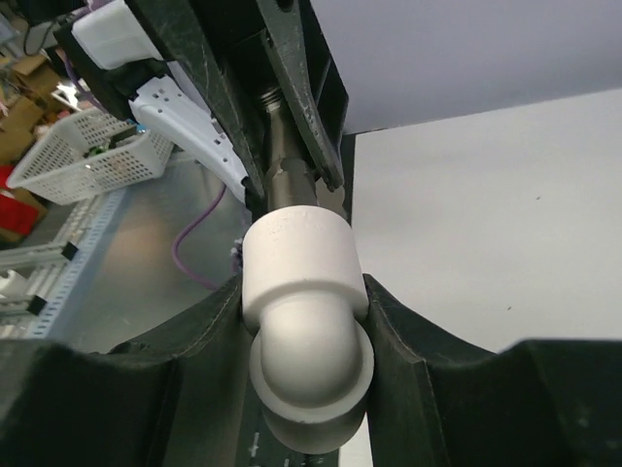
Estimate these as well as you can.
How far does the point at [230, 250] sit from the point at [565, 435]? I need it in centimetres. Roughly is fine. 60
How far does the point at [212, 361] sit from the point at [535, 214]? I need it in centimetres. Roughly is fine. 52
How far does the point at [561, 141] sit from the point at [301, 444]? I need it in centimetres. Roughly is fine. 61
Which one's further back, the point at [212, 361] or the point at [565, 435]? point at [212, 361]
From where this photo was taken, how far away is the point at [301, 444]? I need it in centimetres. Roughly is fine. 10
